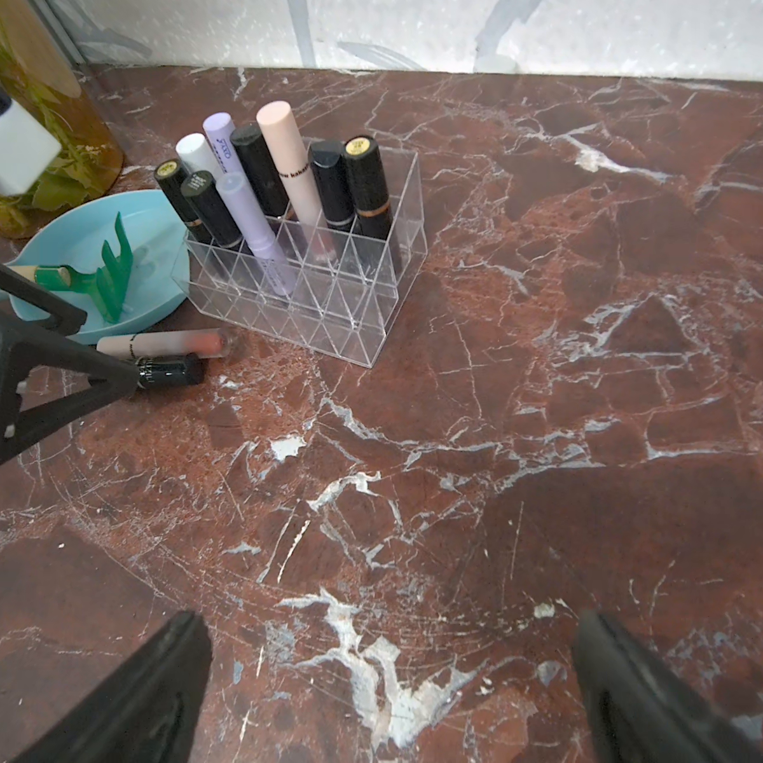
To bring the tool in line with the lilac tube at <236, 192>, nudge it left.
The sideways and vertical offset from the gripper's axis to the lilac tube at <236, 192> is 0.09 m to the left and 0.07 m up.
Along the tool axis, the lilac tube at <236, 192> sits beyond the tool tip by 0.19 m.
